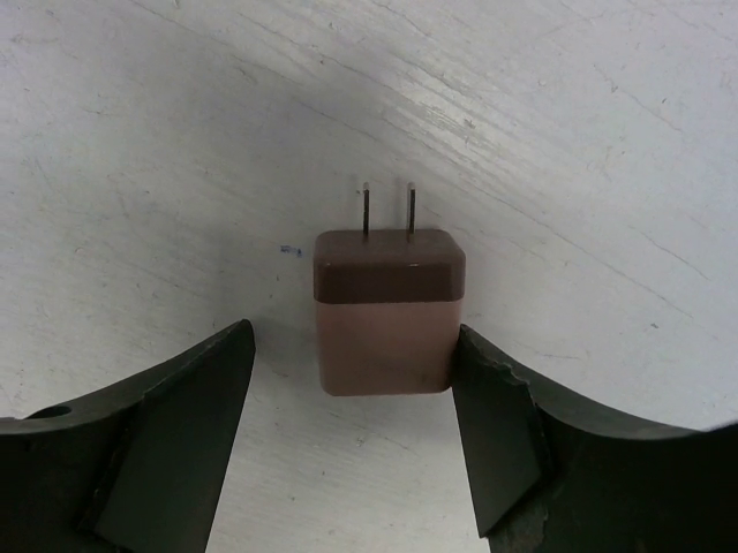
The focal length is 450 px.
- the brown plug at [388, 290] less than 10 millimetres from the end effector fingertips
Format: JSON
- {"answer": false}
